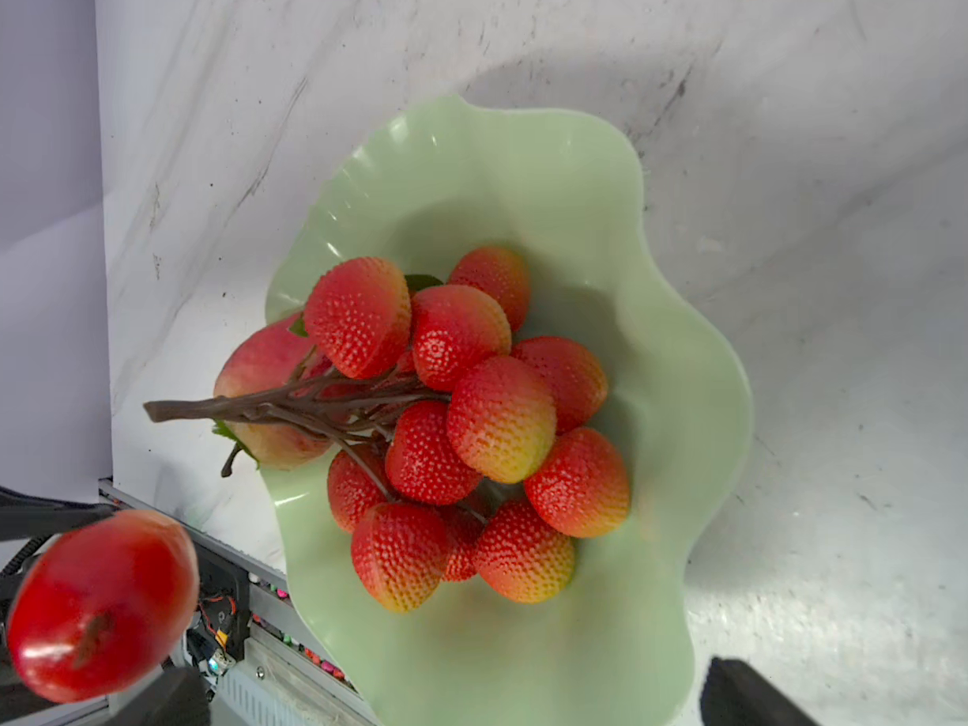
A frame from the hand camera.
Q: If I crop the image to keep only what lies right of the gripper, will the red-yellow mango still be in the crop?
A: No
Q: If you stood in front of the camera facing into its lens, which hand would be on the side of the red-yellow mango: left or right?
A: Right
